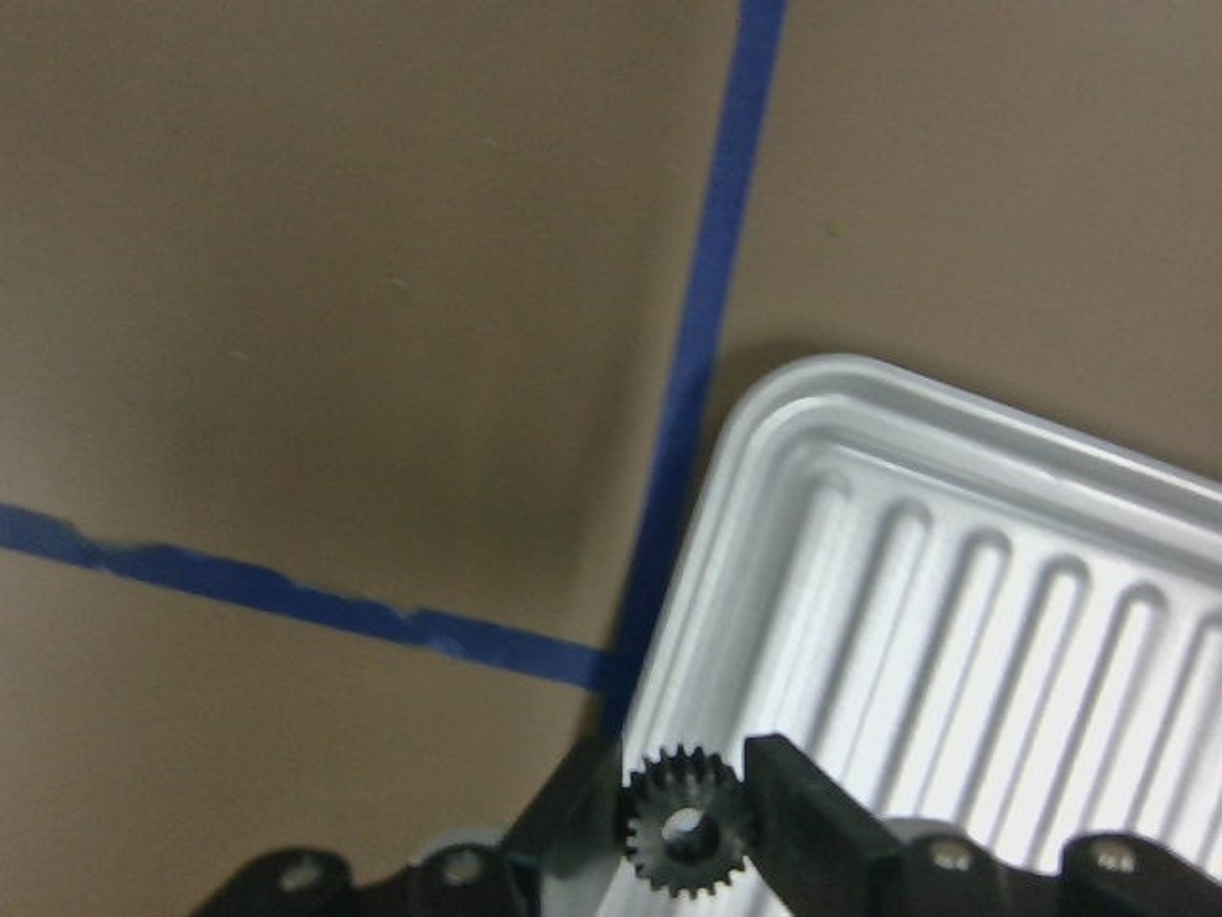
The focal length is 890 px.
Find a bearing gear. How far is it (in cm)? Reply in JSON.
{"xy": [690, 812], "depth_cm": 13.7}
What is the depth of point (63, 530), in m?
0.205
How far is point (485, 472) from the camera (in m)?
0.208
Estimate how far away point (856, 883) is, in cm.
10.6
